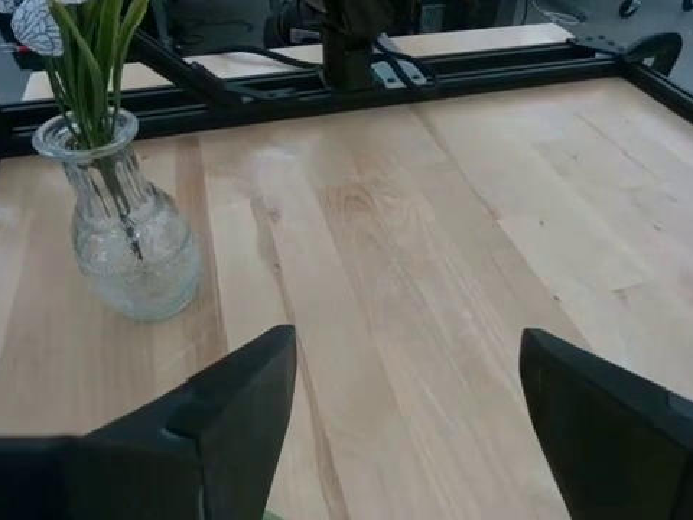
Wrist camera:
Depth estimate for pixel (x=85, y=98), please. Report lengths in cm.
21.9 cm
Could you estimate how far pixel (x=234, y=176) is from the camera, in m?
0.438 m
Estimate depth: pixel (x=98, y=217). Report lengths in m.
0.264 m
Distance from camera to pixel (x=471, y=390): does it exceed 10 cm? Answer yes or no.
yes
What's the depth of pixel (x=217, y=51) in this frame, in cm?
61.8 cm
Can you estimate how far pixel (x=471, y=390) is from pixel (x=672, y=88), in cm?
48.8 cm
